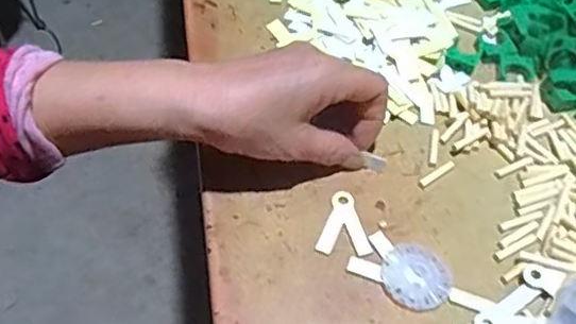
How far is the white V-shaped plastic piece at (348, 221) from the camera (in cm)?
38.3
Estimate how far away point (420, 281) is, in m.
0.36
